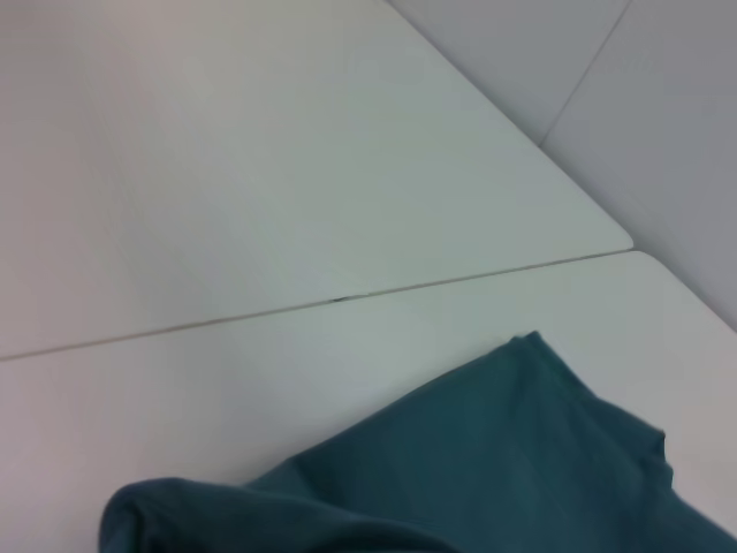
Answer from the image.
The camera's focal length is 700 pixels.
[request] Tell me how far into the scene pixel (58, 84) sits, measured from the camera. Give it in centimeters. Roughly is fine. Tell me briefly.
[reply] The distance from the camera to pixel (58, 84) is 61 cm.
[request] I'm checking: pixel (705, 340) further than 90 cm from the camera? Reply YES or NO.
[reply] NO.
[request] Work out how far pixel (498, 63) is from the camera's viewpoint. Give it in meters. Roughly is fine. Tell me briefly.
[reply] From the viewpoint of this photo, pixel (498, 63) is 1.01 m away.
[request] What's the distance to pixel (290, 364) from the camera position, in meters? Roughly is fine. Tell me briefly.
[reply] The distance from the camera to pixel (290, 364) is 0.48 m.
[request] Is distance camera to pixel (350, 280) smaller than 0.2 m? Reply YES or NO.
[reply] NO.
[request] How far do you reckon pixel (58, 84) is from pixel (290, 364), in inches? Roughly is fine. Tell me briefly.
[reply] As the crow flies, pixel (58, 84) to pixel (290, 364) is 13 in.
